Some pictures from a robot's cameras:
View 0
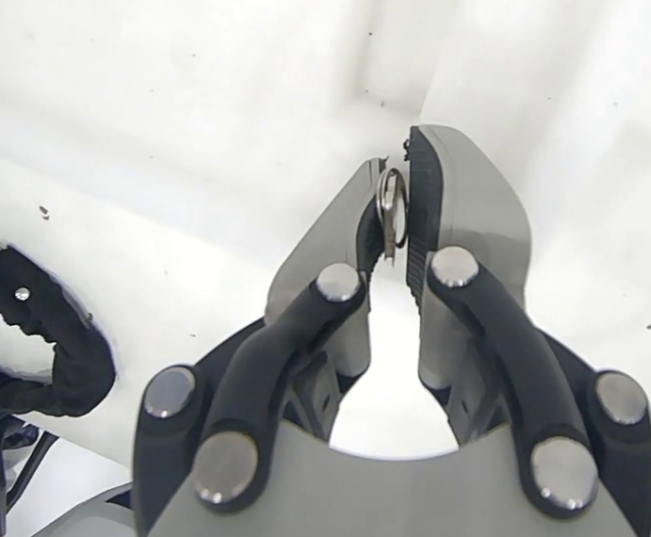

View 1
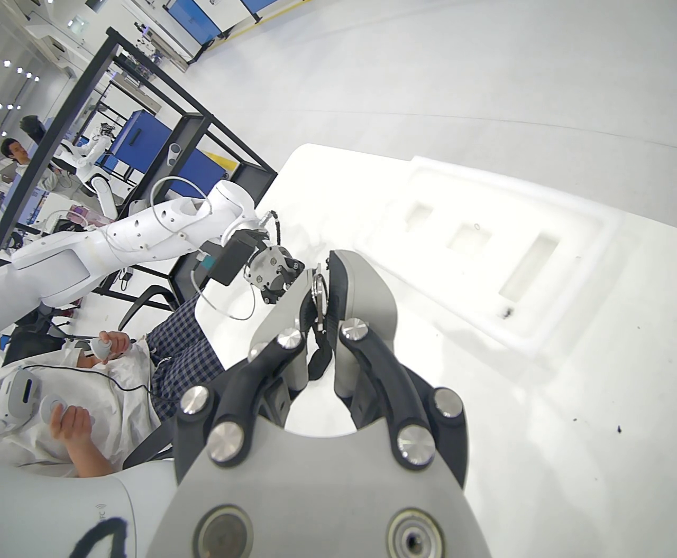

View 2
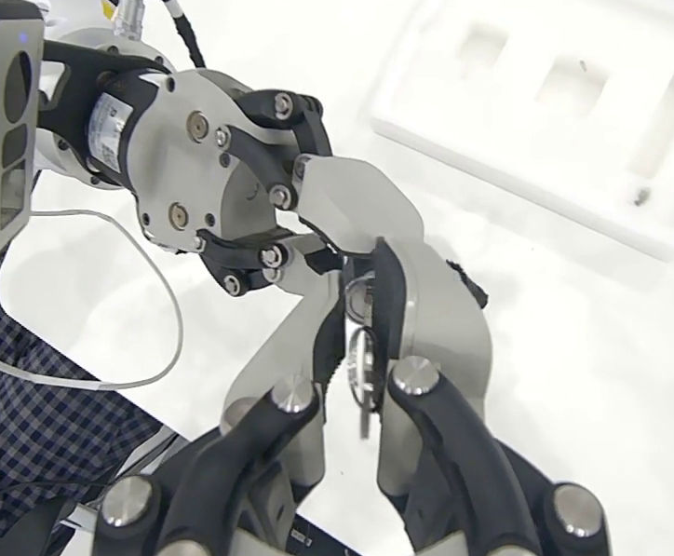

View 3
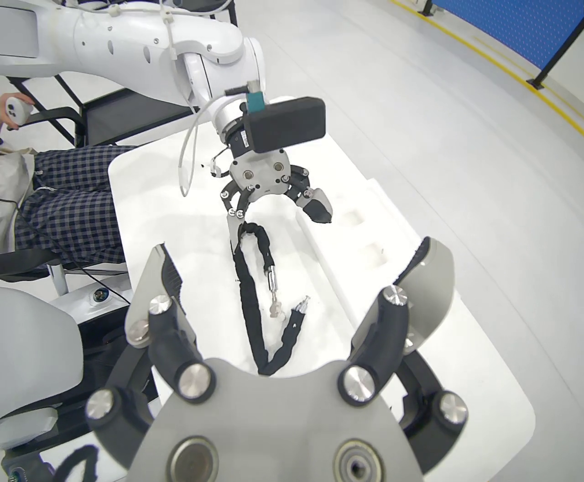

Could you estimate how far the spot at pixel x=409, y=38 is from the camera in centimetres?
approx. 192.9 centimeters
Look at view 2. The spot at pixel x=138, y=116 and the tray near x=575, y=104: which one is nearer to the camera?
the spot at pixel x=138, y=116
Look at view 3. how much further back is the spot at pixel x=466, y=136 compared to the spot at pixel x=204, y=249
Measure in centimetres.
approx. 94.4 centimeters
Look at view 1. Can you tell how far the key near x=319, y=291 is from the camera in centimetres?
approx. 10.8 centimeters
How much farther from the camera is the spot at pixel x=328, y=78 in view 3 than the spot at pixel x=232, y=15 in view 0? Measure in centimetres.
154.8 centimeters
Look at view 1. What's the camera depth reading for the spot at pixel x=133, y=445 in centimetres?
approx. 66.9 centimeters
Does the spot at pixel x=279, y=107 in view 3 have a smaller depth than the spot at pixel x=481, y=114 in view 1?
yes
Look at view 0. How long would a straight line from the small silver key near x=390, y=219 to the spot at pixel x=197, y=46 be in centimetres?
approx. 8.3 centimeters
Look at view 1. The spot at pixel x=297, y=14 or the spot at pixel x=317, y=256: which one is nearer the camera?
the spot at pixel x=317, y=256
